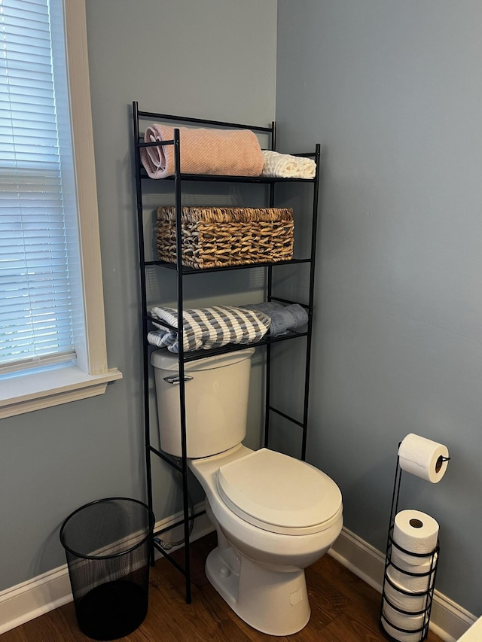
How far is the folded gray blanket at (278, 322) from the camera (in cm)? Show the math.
Endpoints: (240, 307), (307, 322)
Physical size ~ 25.8 cm
Apparent size = sqrt((307 - 240)**2 + (322 - 307)**2) = 69 px
Focal length ~ 510 px
Distance from the camera = focal length * physical size / apparent size = 510 * 25.8 / 69 = 190.7 cm
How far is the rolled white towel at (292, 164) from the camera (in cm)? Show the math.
Endpoints: (264, 163), (316, 167)
Physical size ~ 17.7 cm
Apparent size = sqrt((316 - 264)**2 + (167 - 163)**2) = 52 px
Distance from the camera = focal length * physical size / apparent size = 510 * 17.7 / 52 = 173.6 cm
